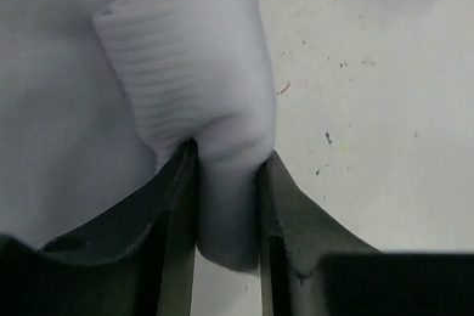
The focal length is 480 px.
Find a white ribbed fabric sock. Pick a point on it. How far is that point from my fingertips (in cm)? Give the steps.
Where the fingertips would meet: at (230, 158), depth: about 14.9 cm
White ribbed fabric sock: at (182, 38), depth: about 12.4 cm
Ahead = object depth - fingertip depth = 12.4 - 14.9 = -2.5 cm
Right of the fingertips: about -1.1 cm
Down from the fingertips: about -3.4 cm
Straight-line distance = sqrt(ahead^2 + right^2 + down^2) = sqrt((-2.5)^2 + (-1.1)^2 + (-3.4)^2) = 4.4 cm
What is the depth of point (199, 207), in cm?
13.4
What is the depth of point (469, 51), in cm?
29.6
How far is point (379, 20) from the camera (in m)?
0.231
